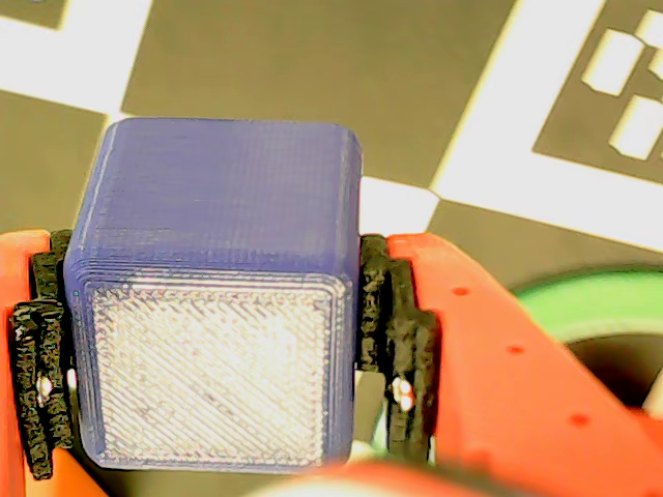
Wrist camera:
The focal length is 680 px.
The range from the camera to the surface at (6,201) is nineteen centimetres.
